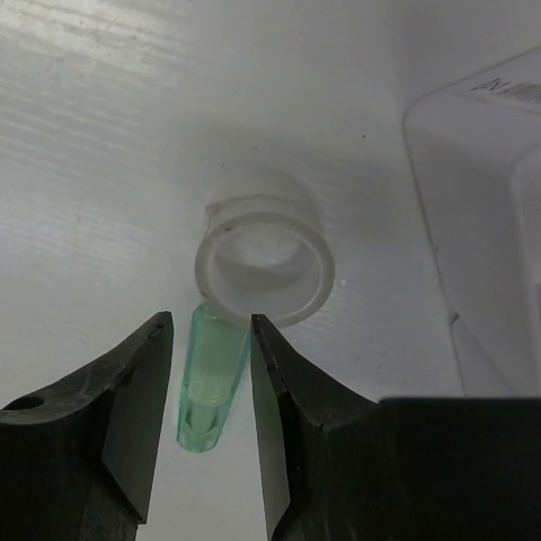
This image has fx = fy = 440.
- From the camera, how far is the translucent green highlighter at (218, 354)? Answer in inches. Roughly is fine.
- Approximately 7 inches.
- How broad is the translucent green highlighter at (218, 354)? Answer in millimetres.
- Approximately 24 millimetres.
